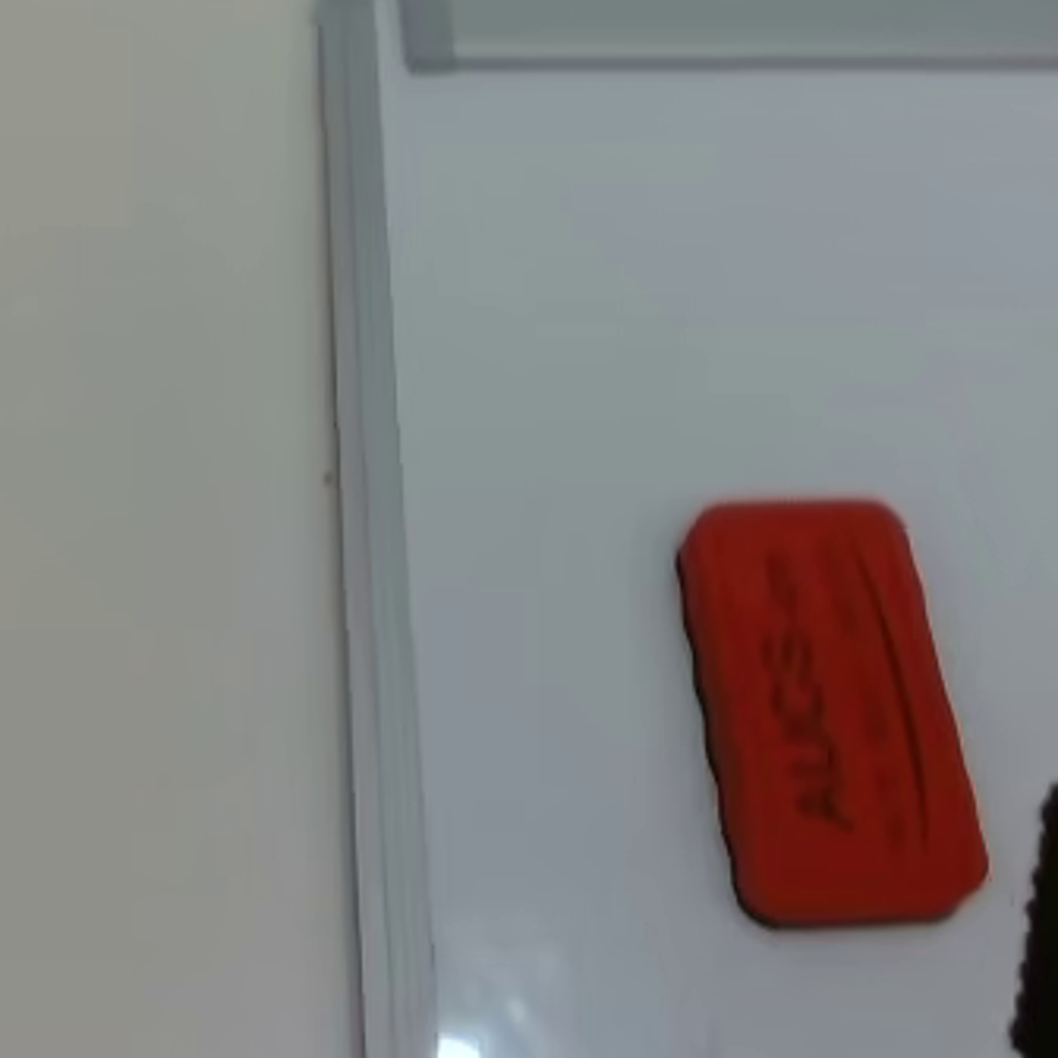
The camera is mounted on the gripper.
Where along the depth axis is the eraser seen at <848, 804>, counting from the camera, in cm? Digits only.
47.8

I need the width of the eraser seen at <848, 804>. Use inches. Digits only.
2.5

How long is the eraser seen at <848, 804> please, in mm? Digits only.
113

